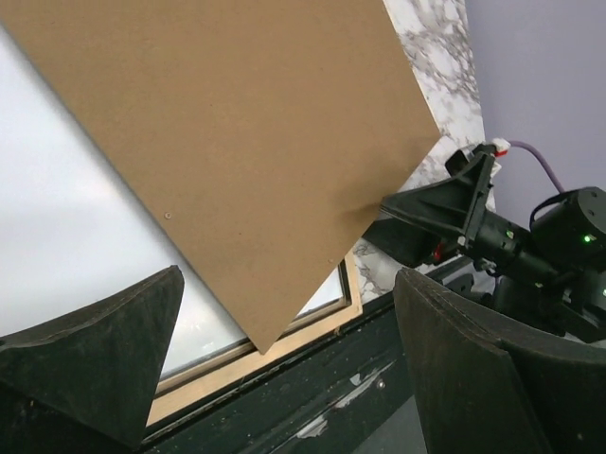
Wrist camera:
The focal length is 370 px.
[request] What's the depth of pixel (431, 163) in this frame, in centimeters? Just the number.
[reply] 56.9
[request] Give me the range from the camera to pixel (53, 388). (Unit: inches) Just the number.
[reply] 2.8
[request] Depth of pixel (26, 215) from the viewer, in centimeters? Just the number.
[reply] 22.8
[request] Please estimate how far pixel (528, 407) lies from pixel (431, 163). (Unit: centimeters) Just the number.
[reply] 54.7
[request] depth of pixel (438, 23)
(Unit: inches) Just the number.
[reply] 24.9
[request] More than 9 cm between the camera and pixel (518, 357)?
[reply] No.
